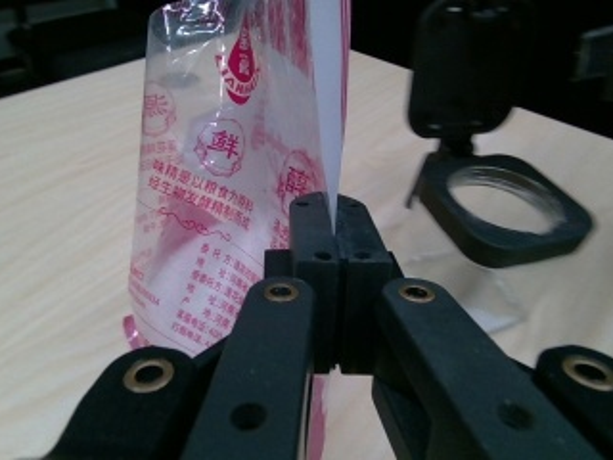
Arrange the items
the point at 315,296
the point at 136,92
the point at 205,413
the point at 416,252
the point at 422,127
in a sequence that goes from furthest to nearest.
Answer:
the point at 136,92, the point at 416,252, the point at 422,127, the point at 315,296, the point at 205,413

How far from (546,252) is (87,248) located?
11.04 inches

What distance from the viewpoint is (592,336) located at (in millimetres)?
262

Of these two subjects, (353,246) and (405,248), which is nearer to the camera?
(353,246)

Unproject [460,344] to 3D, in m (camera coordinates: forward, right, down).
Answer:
(0.062, 0.023, 0.017)

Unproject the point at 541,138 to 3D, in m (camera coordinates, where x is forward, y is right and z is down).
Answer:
(0.451, 0.252, -0.098)

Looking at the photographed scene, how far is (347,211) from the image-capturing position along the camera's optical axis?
0.107 meters

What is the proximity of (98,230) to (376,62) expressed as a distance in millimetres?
450

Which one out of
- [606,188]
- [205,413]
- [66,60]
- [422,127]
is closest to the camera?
[205,413]

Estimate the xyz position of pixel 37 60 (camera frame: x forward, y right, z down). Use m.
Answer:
(0.980, -0.649, -0.409)

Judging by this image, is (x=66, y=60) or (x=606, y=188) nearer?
(x=606, y=188)

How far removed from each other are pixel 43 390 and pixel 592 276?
1.168 ft

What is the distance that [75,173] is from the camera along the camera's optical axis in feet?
1.135

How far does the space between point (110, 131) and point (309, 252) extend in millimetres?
382

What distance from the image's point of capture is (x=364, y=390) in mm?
225

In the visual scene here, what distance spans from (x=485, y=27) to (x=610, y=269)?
8.08 inches

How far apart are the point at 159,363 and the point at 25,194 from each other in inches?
13.01

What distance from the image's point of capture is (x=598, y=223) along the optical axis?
347mm

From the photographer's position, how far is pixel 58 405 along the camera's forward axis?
0.205 metres

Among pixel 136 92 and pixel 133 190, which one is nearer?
pixel 133 190

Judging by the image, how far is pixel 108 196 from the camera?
1.072 ft

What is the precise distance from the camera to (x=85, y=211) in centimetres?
31.1

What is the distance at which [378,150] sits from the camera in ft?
1.339
